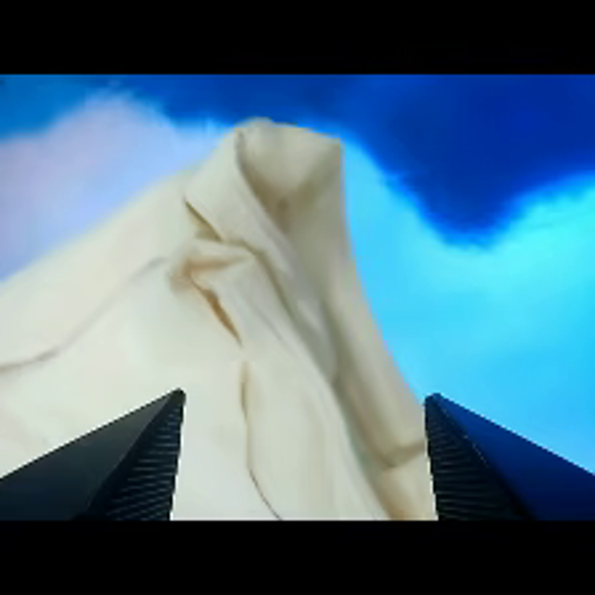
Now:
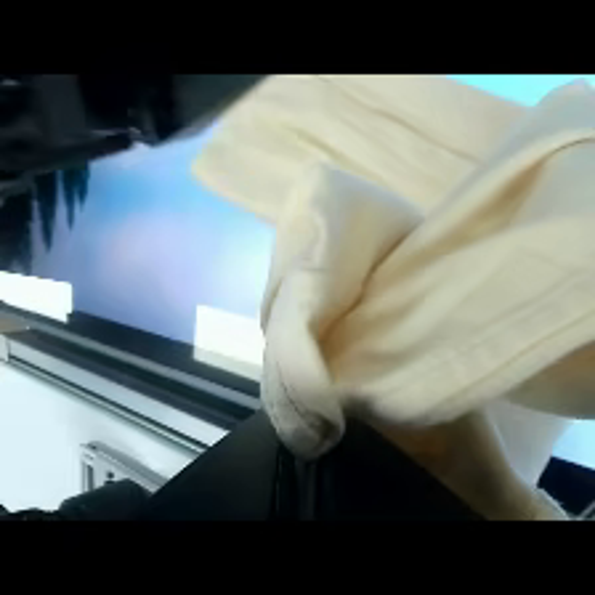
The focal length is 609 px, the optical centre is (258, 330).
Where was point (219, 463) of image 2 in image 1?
on the gripper
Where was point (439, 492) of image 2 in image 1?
on the gripper
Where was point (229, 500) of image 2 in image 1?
on the gripper
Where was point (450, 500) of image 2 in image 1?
on the gripper
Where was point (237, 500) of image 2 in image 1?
on the gripper
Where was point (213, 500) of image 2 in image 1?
on the gripper
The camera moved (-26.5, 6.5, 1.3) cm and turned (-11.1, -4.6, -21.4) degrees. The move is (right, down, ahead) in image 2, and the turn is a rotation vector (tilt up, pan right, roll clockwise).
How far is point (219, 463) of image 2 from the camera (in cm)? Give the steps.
Match in image 1: it moves with the camera, so can't triangulate
Estimated depth ≈ 12.5 cm
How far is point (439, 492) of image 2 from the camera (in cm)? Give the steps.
Match in image 1: it moves with the camera, so can't triangulate
Estimated depth ≈ 11.2 cm
